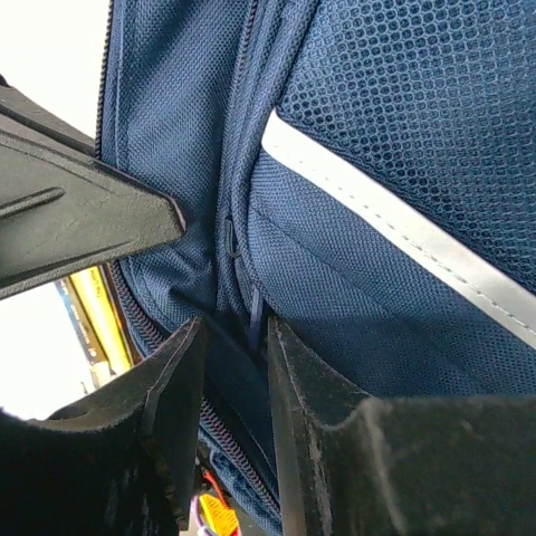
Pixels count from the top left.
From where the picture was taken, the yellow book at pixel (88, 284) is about 444 mm away.
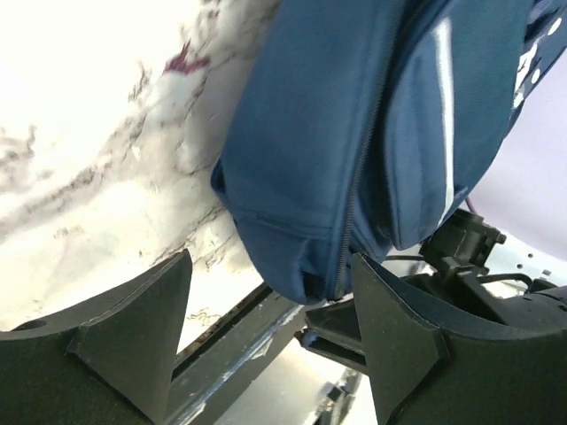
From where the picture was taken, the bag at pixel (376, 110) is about 155 mm away.
